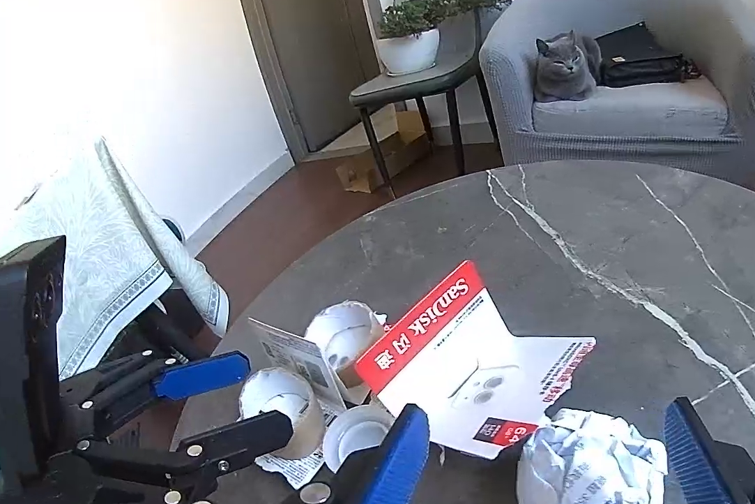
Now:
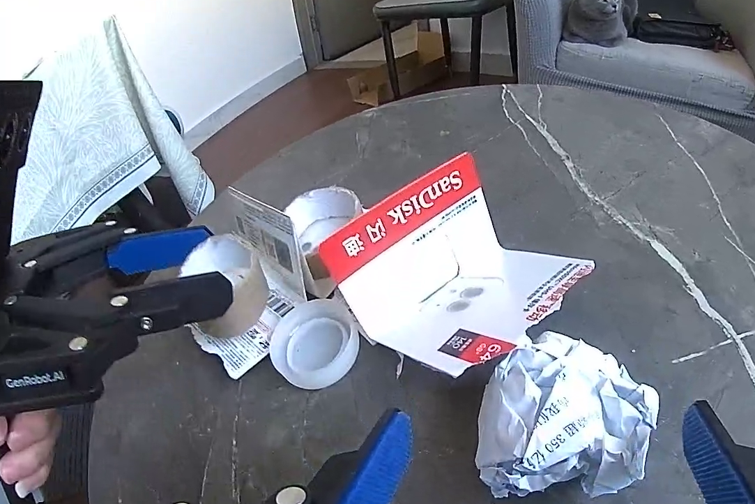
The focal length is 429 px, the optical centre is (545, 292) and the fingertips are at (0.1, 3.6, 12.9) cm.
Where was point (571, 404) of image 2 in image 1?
[591, 467]
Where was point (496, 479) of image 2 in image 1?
out of view
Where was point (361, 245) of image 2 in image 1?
[391, 358]
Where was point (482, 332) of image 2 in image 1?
[507, 418]
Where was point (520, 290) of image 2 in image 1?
[534, 374]
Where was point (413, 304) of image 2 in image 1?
[444, 401]
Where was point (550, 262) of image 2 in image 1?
[556, 344]
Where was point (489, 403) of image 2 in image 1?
[522, 476]
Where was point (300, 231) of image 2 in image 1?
[325, 346]
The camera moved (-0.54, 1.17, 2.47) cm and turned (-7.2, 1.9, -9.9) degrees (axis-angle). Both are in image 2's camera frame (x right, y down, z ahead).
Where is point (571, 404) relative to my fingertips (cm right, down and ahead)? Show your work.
Match in image 1: (591, 467)
Lens distortion: small
With the camera's turn undone = (591, 467) rotated by (7.2, -1.9, 9.9) degrees = (550, 411)
Disparity in x = 550 - 571 = -21 px
Pixels from centre = 550 - 545 = 5 px
Depth = (focal length * move right - pixels from centre * move ahead) / disparity = (429 * (-0.54) - 5 * 2.47) / (-21) = (-231.66 - 12.35) / (-21) = -244.01 / (-21) = 11.6 cm
Right of the camera = (x - centre x) * depth / focal length = (571 - 545) * 11.6 / 429 = 0.7 cm
Down from the camera = (y - centre y) * depth / focal length = (404 - 292) * 11.6 / 429 = 3.0 cm
Offset = (right, down, depth) - fingertips = (0.7, 3.0, 11.6) - (0.1, 3.6, 12.9) = (0.6, -0.6, -1.3) cm
Between the fingers? yes
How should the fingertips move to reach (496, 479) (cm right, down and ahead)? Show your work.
Match in image 1: out of view, so can't triangulate
Depth: about 11.7 cm
Right of the camera: about -1.5 cm
Down from the camera: about 5.5 cm
Offset = (right, down, depth) - fingertips = (-1.5, 5.5, 11.7) - (0.1, 3.6, 12.9) = (-1.6, 1.9, -1.2) cm
Between the fingers? maybe
